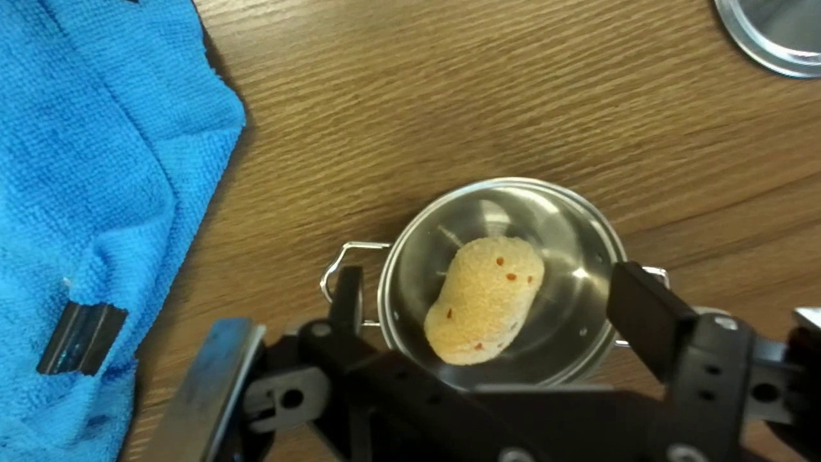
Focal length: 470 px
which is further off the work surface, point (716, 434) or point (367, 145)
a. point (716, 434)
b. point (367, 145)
a

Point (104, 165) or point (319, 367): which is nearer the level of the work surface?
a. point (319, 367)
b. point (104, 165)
b

